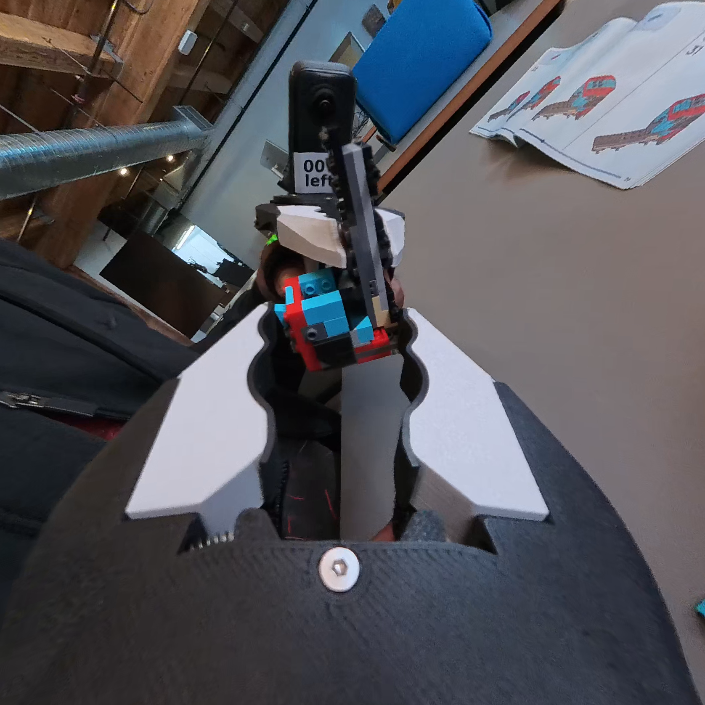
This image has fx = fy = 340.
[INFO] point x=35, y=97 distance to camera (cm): 318
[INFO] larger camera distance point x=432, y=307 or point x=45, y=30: point x=45, y=30
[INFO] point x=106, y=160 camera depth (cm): 334
